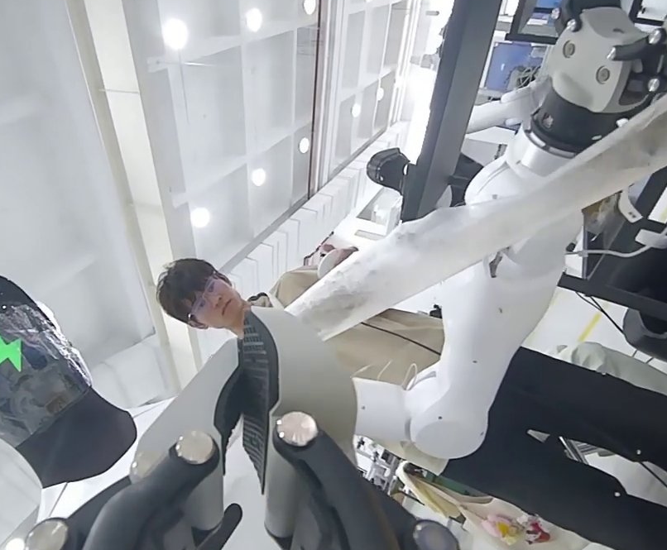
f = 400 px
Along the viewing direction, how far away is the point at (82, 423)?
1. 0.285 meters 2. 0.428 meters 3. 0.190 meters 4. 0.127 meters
2.

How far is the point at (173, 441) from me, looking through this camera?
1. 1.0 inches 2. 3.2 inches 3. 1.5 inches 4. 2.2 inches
2.

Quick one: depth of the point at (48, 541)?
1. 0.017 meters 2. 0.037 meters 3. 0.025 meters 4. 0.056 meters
4.

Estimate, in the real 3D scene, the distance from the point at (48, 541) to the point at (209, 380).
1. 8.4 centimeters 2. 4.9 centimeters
2.

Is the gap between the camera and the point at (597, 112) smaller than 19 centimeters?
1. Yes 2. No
2.

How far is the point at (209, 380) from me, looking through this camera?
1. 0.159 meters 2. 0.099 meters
2.

